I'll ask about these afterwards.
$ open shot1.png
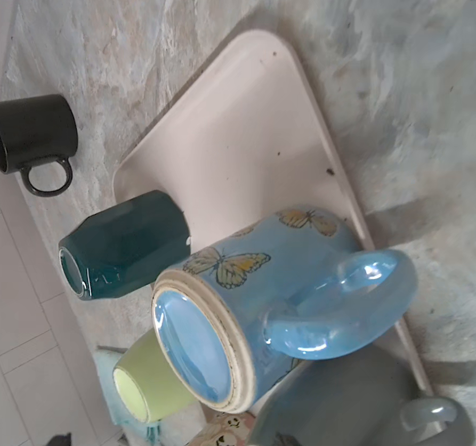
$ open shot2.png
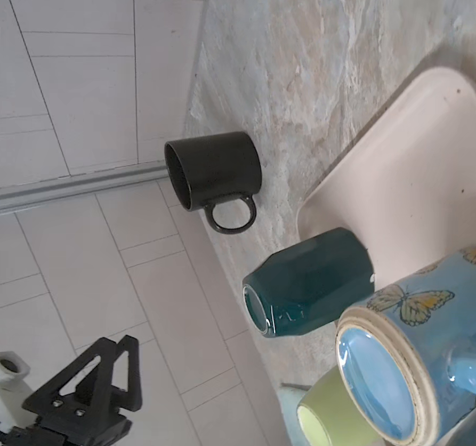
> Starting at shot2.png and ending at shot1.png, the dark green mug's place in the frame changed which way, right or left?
left
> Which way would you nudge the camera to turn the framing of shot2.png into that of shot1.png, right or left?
right
